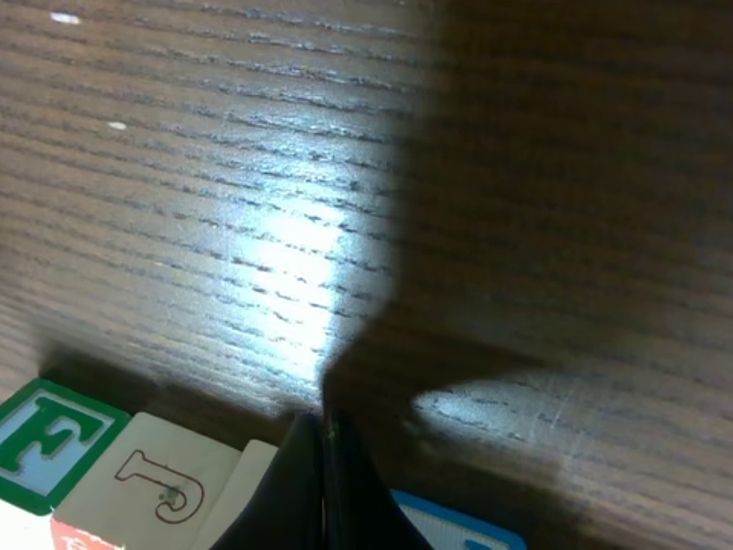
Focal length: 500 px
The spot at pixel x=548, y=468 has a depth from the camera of 95 mm.
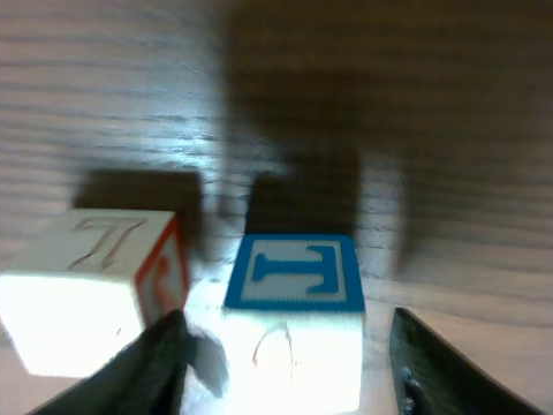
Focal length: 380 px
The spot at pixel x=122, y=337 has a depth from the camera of 85 mm.
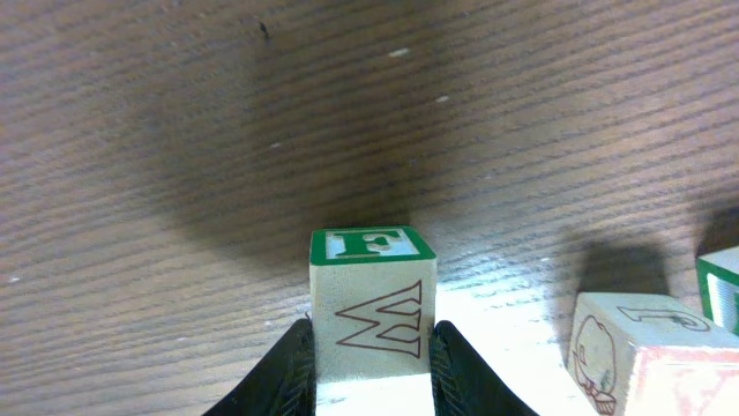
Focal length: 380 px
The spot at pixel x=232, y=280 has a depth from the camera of 121 mm.
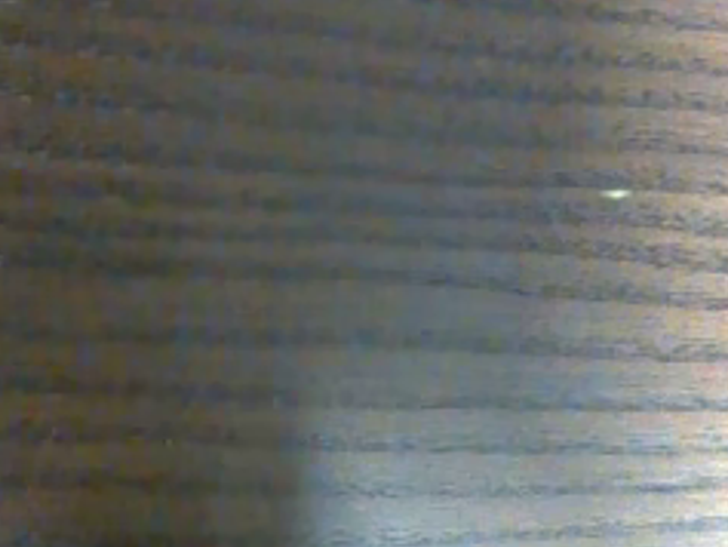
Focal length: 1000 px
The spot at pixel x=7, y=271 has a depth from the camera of 79 mm.
